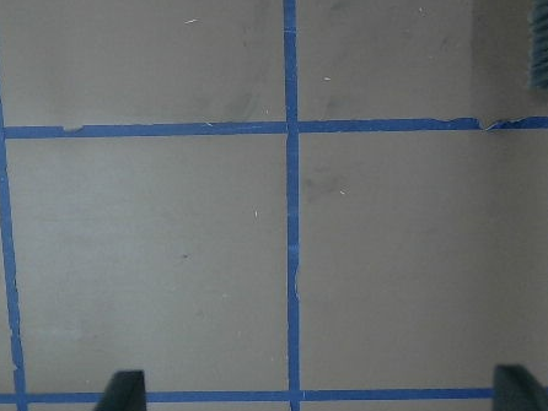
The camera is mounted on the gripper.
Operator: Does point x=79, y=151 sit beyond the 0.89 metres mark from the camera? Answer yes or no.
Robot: no
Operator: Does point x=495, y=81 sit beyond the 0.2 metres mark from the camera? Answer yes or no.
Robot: yes
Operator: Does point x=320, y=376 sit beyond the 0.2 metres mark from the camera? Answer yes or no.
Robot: yes
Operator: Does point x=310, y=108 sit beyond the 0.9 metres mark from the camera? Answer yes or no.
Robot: no
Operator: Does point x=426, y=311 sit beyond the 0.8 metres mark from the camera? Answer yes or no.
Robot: no
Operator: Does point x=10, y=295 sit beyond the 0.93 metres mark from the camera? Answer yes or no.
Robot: no
